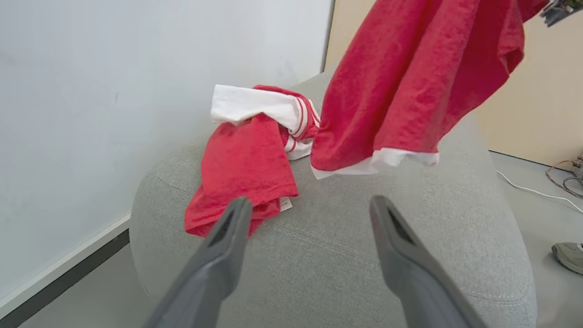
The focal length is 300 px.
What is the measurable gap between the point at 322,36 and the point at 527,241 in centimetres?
119.2

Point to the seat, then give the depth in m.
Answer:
(340,278), 0.320 m

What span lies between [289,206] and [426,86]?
0.663ft

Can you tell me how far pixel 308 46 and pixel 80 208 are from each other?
109.4 centimetres

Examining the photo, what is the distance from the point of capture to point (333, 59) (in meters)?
1.45

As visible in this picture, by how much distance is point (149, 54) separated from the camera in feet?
2.06

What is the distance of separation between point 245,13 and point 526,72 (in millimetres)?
1244

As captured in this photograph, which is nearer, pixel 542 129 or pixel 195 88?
pixel 195 88

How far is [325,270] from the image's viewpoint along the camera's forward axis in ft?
1.07

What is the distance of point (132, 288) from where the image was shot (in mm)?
605

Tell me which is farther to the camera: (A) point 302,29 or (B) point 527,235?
(A) point 302,29

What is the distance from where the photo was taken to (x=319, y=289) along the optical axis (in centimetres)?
32.6

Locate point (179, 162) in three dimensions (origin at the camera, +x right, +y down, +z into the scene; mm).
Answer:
(-158, -2, 425)

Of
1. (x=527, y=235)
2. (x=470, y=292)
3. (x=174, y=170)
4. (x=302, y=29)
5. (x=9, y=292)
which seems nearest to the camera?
(x=470, y=292)

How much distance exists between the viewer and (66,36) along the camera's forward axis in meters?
0.47

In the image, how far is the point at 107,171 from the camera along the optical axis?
610mm

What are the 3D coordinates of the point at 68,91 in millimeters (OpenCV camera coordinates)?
(-371, -121, 500)

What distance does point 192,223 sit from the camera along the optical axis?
34.7cm
